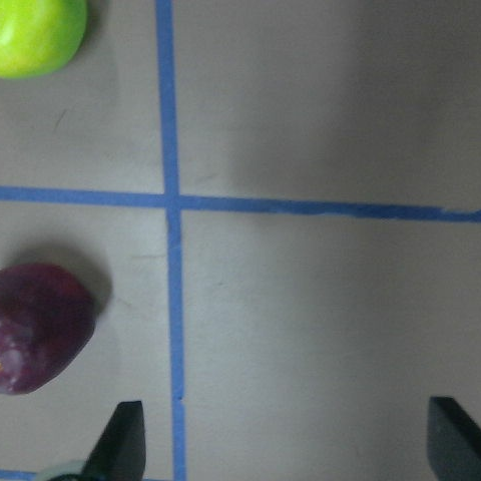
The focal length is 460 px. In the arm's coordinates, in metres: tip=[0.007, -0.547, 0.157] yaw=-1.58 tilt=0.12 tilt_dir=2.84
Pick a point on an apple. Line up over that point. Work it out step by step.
Apple: pixel (7, 39)
Going straight down, the gripper lands at: (274, 271)
Error right in the image ≈ -0.132 m
Error up in the image ≈ 0.142 m
Image right, in the arm's axes = (cos(yaw), sin(yaw)) = (cos(-1.58), sin(-1.58)) = (-0.009, -1.000)
Image up, in the arm's axes = (-sin(yaw), cos(yaw)) = (1.000, -0.009)
Move = error right × image right + error up × image up = -0.132 × (-0.009, -1.000) + 0.142 × (1.000, -0.009) = (0.143, 0.131) m
Goal = tip + move = (0.007, -0.547) + (0.143, 0.131) = (0.150, -0.416) m
Length of the move = √(0.143² + 0.131²) = 0.194 m
Already lined up (within 0.02 m)? 0.194 ≥ 0.02, so no
